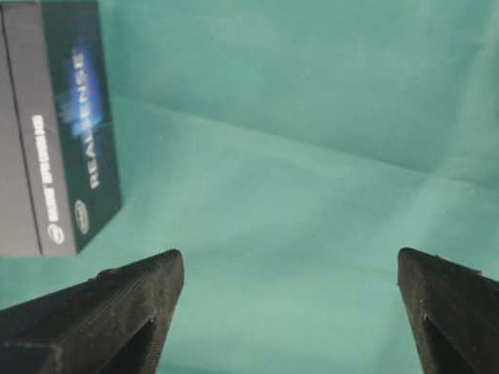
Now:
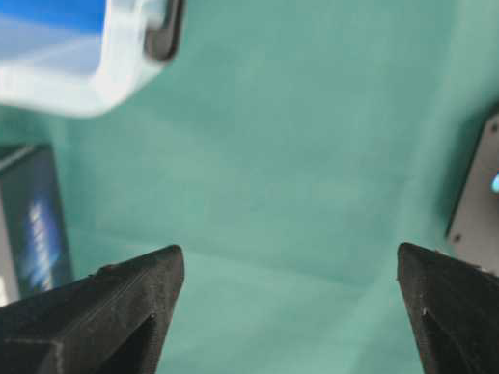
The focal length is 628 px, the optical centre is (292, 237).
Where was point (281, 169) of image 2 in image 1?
[341, 33]
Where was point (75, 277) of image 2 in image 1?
[117, 151]
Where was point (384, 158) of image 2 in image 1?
[455, 22]
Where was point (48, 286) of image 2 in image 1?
[89, 146]
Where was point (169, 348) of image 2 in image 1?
[212, 236]
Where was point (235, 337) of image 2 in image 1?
[283, 227]
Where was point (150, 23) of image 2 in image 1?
out of view
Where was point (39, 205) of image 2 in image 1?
[82, 56]
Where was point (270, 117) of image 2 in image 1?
out of view
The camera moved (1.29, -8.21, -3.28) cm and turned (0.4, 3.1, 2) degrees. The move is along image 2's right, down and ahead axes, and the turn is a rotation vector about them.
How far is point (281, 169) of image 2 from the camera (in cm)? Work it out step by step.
In image 1: (341, 33)
Lens distortion: small
Without the rotation = (341, 33) rotated by (-0.4, -3.1, -2) degrees = (300, 37)
Parallax in y = 37 - 169 = -132 px
Pixels from centre = 37 - 237 = -200 px
Depth = (focal length * move down - pixels from centre * move ahead) / parallax = (628 * (-8.21) - (-200) * (-3.28)) / (-132) = (-5155.88 - 656) / (-132) = -5811.88 / (-132) = 44.0 cm
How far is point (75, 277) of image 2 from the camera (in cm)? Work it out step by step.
In image 1: (117, 151)
Lens distortion: small
Without the rotation = (117, 151) rotated by (-0.4, -3.1, -2) degrees = (77, 161)
Parallax in y = 161 - 277 = -116 px
Pixels from centre = 161 - 237 = -76 px
Depth = (focal length * move down - pixels from centre * move ahead) / parallax = (628 * (-8.21) - (-76) * (-3.28)) / (-116) = (-5155.88 - 249.28) / (-116) = -5405.16 / (-116) = 46.6 cm
